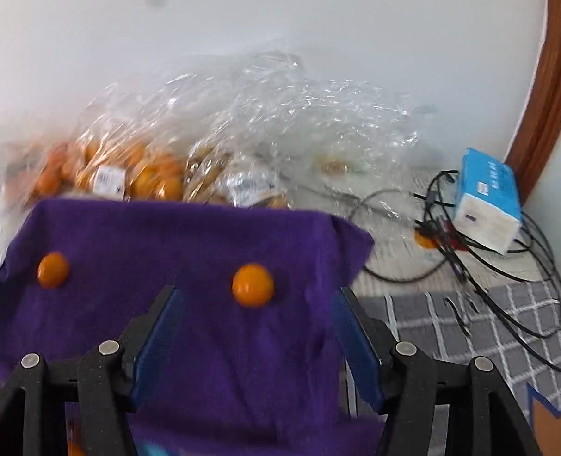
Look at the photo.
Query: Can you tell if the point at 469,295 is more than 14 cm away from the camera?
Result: yes
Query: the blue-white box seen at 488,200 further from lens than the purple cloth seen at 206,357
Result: yes
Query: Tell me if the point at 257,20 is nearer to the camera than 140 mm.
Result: no
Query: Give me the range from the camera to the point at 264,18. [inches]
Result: 10.6 in
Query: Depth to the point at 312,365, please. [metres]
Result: 0.184 m
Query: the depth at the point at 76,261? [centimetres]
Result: 23.9 cm
